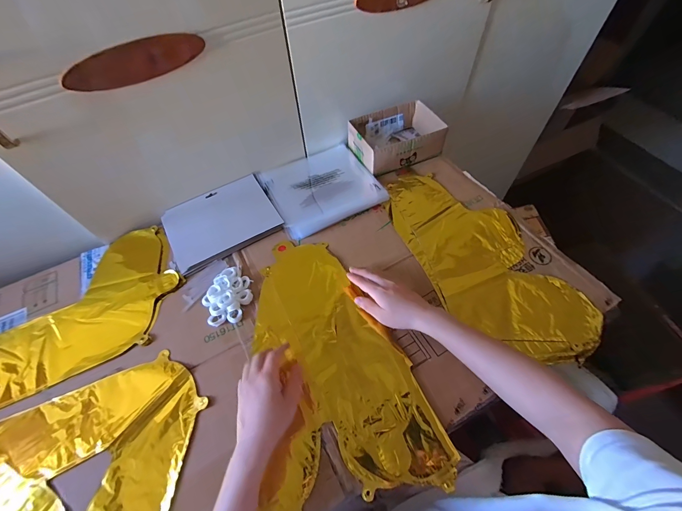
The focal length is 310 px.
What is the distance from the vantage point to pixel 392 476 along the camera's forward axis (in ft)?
1.26

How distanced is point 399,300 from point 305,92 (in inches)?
18.30

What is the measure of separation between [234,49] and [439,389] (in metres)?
0.70

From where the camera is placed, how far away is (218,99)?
61.5cm

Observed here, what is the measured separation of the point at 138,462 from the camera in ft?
1.33

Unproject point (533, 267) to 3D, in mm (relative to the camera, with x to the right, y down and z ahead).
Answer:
(346, 22, 550)

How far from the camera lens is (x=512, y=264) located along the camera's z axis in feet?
1.81

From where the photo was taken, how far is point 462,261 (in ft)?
1.79

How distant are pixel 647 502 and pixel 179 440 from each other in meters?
0.50

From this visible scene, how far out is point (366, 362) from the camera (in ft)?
1.52

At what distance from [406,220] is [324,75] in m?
0.35

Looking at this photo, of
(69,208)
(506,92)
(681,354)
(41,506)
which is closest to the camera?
(41,506)

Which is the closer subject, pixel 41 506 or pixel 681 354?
pixel 41 506

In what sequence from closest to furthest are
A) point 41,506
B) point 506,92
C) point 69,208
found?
1. point 41,506
2. point 69,208
3. point 506,92

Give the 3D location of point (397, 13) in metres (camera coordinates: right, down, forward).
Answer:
(0.110, -0.475, 0.598)

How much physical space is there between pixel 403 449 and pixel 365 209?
41.8 cm

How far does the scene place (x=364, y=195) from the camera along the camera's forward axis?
63.6cm

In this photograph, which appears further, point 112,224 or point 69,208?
point 112,224

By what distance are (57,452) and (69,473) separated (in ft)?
0.12

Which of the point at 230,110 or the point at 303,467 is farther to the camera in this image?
the point at 230,110

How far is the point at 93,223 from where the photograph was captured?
1.870 ft

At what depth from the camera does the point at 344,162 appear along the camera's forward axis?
0.71 m

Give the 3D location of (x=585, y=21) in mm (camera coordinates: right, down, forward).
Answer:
(685, -656, 857)
